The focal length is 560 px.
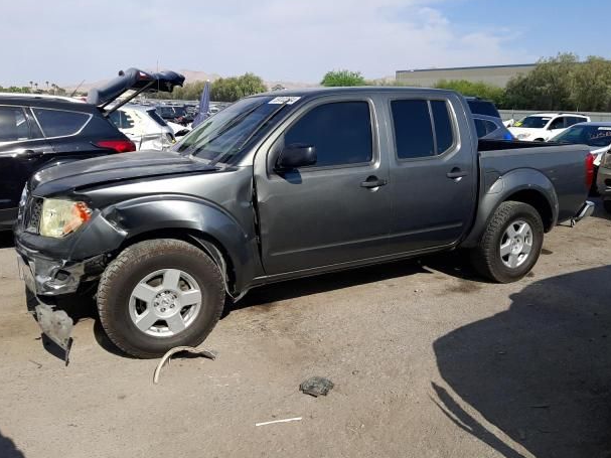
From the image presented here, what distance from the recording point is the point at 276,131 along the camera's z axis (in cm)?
421

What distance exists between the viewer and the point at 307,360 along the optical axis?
3.90 m

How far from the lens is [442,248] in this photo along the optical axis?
5.17m

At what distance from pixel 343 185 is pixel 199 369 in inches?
69.7

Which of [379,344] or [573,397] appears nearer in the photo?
[573,397]

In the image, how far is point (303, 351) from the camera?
4.04 meters

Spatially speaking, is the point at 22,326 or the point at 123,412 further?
the point at 22,326

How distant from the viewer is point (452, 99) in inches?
204

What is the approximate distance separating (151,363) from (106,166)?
152 cm

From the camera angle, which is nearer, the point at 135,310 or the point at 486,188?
the point at 135,310

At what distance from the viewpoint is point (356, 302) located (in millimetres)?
4965

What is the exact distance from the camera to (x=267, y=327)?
174 inches

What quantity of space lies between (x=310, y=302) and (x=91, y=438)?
7.69ft

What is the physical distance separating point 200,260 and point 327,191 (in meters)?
1.14

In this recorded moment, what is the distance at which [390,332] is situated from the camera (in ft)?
14.4

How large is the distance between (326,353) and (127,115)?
8.03 m

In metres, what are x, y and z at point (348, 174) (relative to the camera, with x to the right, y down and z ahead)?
(0.34, -0.43, 4.45)

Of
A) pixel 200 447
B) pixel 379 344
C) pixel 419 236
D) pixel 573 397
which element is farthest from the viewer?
pixel 419 236

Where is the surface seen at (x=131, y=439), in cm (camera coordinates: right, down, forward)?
(-94, 113, 299)

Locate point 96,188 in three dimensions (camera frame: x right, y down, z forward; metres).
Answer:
(-1.38, -0.27, 3.67)

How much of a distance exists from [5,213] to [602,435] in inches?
235

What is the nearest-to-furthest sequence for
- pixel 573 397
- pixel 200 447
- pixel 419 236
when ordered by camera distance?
pixel 200 447
pixel 573 397
pixel 419 236

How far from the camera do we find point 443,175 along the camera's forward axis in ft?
16.1
